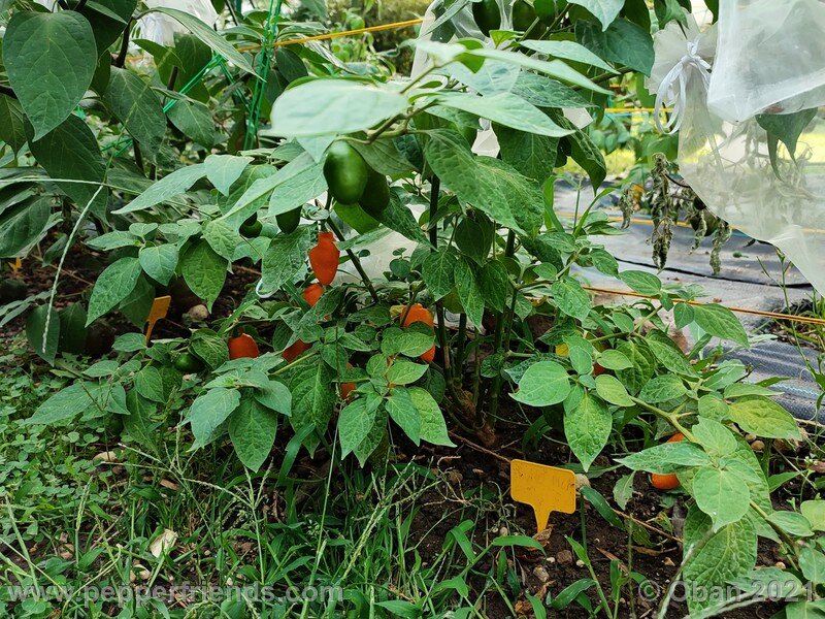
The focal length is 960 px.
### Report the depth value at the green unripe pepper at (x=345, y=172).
Seen from the camera, the green unripe pepper at (x=345, y=172) lies at a depth of 75.7 centimetres.

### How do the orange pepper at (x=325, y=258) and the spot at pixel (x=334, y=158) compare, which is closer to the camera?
Between the orange pepper at (x=325, y=258) and the spot at pixel (x=334, y=158), the lens is nearest to the spot at pixel (x=334, y=158).

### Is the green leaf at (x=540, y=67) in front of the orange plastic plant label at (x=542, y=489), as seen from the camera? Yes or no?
yes

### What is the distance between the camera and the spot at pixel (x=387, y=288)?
Seen from the camera, the spot at pixel (x=387, y=288) lies at a depth of 116.6 centimetres.

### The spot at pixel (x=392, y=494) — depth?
The spot at pixel (x=392, y=494) lies at roughly 101.2 centimetres from the camera.

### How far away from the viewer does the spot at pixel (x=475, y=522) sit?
Measured from the camera, the spot at pixel (x=475, y=522) is 109.3 centimetres away.

